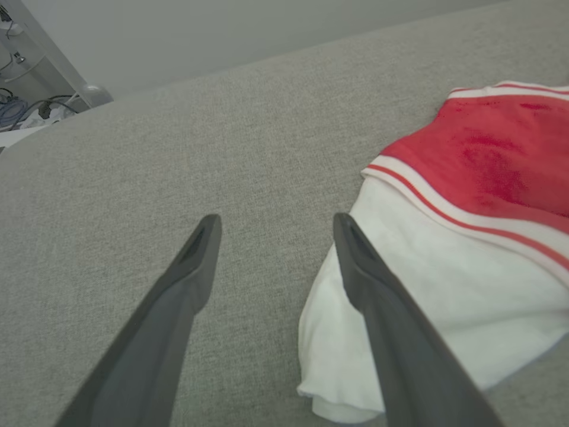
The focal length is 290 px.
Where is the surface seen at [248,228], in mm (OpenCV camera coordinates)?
(-21, 9, 172)

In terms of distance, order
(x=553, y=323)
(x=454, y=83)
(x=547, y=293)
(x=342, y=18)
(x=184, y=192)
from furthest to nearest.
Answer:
(x=342, y=18) > (x=454, y=83) > (x=184, y=192) > (x=553, y=323) > (x=547, y=293)

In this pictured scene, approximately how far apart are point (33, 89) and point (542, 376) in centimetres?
139.2

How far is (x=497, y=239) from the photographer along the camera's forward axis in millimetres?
127

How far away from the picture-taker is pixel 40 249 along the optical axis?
188 millimetres

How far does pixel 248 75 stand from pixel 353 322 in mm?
221

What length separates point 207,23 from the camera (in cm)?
42.6

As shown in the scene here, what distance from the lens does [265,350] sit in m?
0.141

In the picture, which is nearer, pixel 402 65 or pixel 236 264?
pixel 236 264

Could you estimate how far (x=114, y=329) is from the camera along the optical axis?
0.505ft

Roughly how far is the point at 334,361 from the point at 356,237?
2.96 inches

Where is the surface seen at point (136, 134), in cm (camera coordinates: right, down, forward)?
(-12.4, -6.6, 23.0)

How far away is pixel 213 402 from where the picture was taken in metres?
0.134

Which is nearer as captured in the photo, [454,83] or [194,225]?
[194,225]

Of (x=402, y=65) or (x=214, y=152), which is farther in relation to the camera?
(x=402, y=65)

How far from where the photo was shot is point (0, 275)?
184 millimetres

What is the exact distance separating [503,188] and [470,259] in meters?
0.052

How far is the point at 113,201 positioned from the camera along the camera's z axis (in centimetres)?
19.6

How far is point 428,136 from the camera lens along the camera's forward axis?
0.175m

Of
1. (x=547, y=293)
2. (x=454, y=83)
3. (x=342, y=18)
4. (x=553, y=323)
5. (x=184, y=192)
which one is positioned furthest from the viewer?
(x=342, y=18)

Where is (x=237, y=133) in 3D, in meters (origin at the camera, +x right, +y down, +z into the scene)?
(-0.035, -0.060, 0.212)

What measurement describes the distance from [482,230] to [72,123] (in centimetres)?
34.2

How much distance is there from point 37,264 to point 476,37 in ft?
1.248
